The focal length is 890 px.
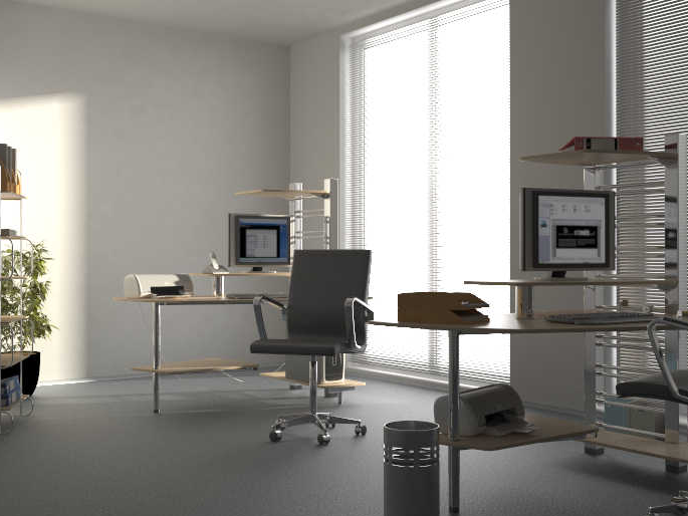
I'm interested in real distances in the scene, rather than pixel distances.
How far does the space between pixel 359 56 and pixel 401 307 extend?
4.45 metres

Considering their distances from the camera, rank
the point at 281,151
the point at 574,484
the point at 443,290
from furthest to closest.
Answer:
1. the point at 281,151
2. the point at 443,290
3. the point at 574,484

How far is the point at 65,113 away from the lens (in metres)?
7.13

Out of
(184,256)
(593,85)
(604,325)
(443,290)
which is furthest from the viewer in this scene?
(184,256)

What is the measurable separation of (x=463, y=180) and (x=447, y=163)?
23cm

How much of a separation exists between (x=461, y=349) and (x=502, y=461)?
95.8 inches

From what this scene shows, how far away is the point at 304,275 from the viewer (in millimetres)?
5279

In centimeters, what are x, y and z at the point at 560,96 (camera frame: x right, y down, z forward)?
(140, -104, 574)

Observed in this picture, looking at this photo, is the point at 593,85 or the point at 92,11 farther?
the point at 92,11

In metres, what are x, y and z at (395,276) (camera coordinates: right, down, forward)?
(0.42, 0.15, 7.22)

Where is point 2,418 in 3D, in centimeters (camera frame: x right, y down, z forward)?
(-213, 100, 556)

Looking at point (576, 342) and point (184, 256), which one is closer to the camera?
point (576, 342)

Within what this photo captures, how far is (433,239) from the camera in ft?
22.9

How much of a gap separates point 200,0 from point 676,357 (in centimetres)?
456

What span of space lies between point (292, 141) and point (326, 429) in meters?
3.81

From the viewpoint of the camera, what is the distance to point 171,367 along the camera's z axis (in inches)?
229

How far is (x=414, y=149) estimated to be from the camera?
720 cm

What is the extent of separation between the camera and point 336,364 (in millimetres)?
6085

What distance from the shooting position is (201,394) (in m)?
6.53

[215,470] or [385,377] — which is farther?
[385,377]

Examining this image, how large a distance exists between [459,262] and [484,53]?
1522 mm

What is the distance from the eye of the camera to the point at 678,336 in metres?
4.09

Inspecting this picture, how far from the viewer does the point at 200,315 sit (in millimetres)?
7824
